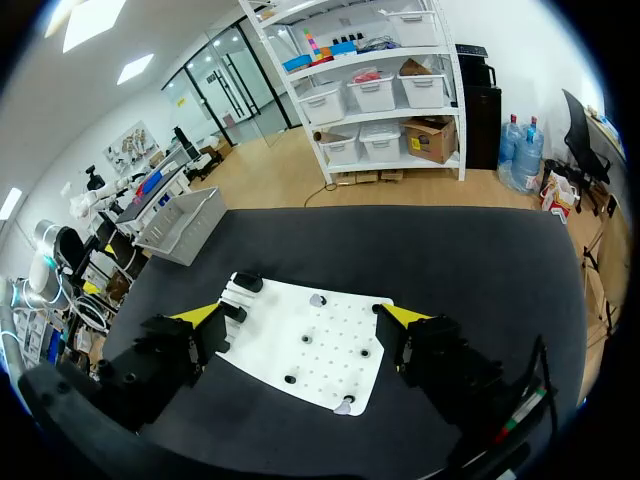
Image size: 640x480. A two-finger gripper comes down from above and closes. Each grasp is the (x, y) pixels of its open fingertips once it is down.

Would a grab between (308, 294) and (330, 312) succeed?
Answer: Yes

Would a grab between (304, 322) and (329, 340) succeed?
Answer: No

